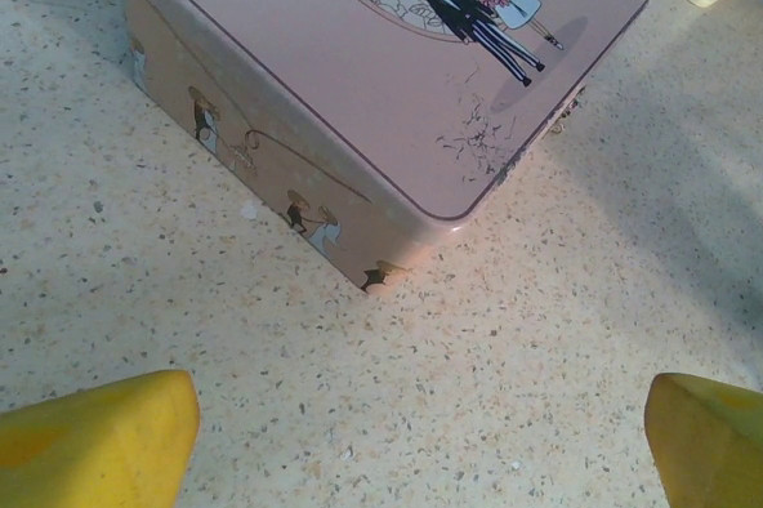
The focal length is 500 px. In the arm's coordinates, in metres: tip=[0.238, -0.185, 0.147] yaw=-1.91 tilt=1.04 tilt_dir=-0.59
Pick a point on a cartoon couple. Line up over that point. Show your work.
Cartoon couple: at (505, 0)
Going straight down, the gripper lands at: (290, 452)
Offset right in the image ≈ 0.065 m
Offset up in the image ≈ 0.201 m
Image right, in the arm's axes = (cos(yaw), sin(yaw)) = (cos(-1.91), sin(-1.91)) = (-0.333, -0.943)
Image up, in the arm's axes = (-sin(yaw), cos(yaw)) = (0.943, -0.333)
Move = offset right × image right + offset up × image up = 0.065 × (-0.333, -0.943) + 0.201 × (0.943, -0.333) = (0.168, -0.128) m
New position = tip + move = (0.238, -0.185) + (0.168, -0.128) = (0.406, -0.313) m
Length of the move = √(0.168² + (-0.128)²) = 0.211 m
Already lined up (within 0.02 m)? 0.211 ≥ 0.02, so no
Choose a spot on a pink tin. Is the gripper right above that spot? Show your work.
Pink tin: at (367, 61)
Going straight down, the gripper lands at: (290, 452)
Offset right in the image ≈ -0.002 m
Offset up in the image ≈ 0.135 m
Image right, in the arm's axes = (cos(yaw), sin(yaw)) = (cos(-1.91), sin(-1.91)) = (-0.333, -0.943)
Image up, in the arm's axes = (-sin(yaw), cos(yaw)) = (0.943, -0.333)
Move = offset right × image right + offset up × image up = -0.002 × (-0.333, -0.943) + 0.135 × (0.943, -0.333) = (0.128, -0.043) m
New position = tip + move = (0.238, -0.185) + (0.128, -0.043) = (0.366, -0.228) m
Length of the move = √(0.128² + (-0.043)²) = 0.135 m
Lined up (within 0.02 m)? 0.135 ≥ 0.02, so no
